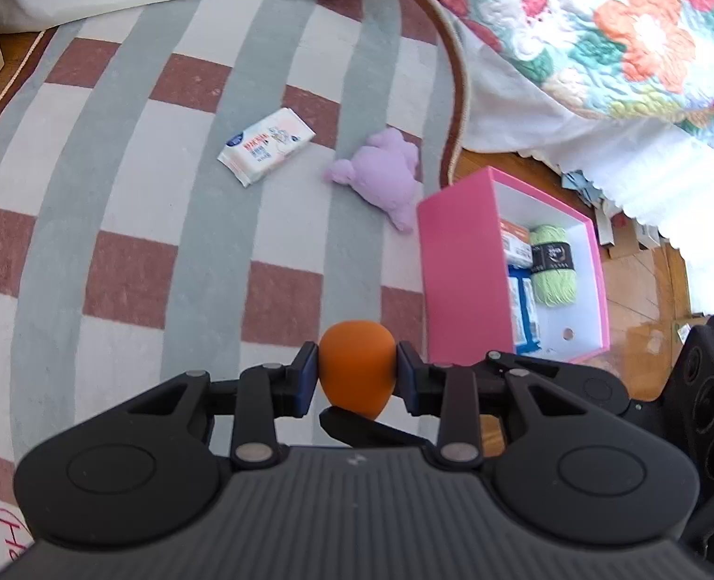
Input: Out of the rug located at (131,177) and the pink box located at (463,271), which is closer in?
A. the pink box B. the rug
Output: B. the rug
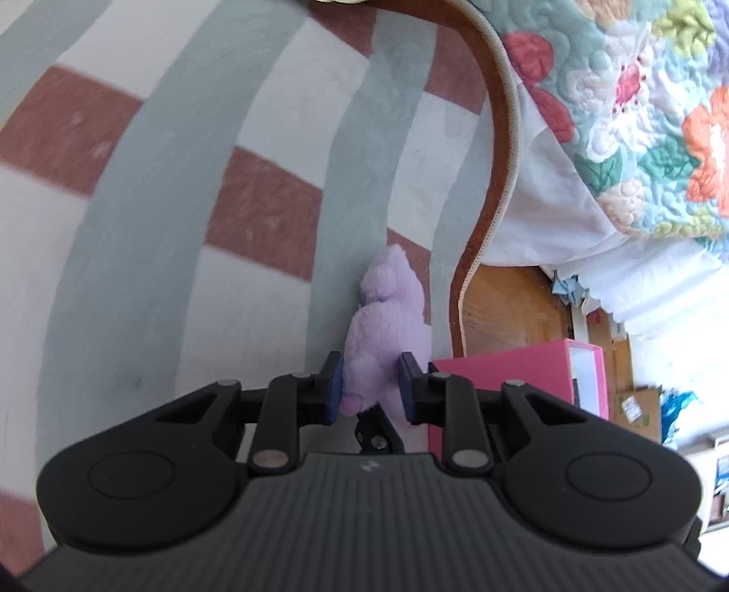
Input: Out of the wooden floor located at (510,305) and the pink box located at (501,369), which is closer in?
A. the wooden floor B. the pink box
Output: B. the pink box
